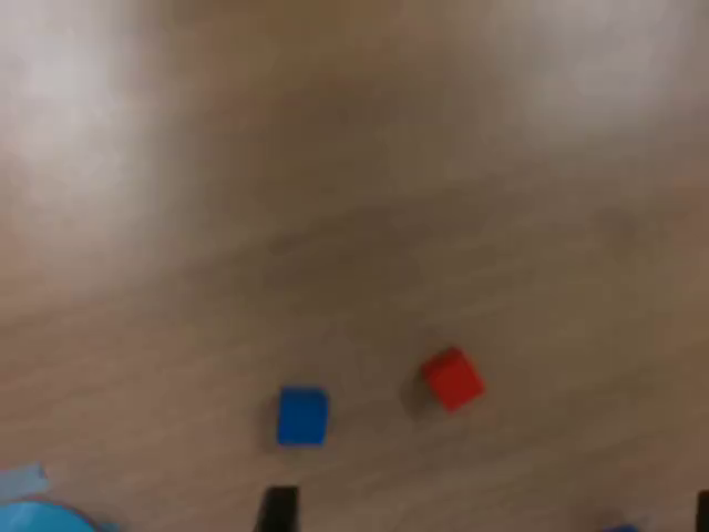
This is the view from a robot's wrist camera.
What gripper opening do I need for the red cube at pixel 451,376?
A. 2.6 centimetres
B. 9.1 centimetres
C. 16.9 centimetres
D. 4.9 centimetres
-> A
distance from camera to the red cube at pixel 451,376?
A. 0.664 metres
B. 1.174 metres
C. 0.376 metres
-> C
